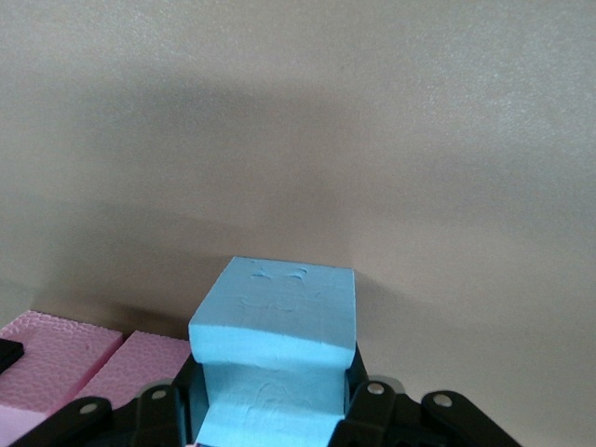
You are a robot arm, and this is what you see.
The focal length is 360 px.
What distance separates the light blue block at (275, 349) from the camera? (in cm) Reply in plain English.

Around 12.3 cm.

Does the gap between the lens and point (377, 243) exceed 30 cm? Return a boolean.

False

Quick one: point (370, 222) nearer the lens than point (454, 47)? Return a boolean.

False

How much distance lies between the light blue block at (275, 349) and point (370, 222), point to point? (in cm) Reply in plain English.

Close to 7.3 cm.

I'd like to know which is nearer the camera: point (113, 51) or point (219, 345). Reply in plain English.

Should be point (219, 345).

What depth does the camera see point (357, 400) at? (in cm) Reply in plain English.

I'd say 10.8 cm.

